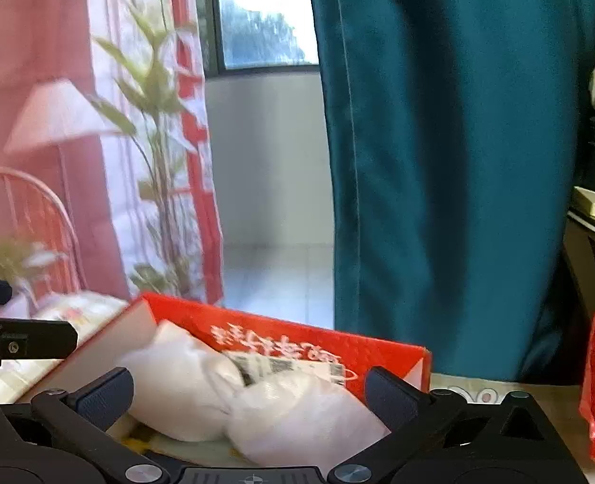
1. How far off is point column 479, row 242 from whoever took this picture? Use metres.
About 0.36 m
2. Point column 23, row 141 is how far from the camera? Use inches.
About 19 in
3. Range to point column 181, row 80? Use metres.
About 0.86 m
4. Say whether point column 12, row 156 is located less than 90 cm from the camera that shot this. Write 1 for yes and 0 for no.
1
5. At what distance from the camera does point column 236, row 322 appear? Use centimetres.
About 34 cm
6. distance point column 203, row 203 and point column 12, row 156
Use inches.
About 24 in
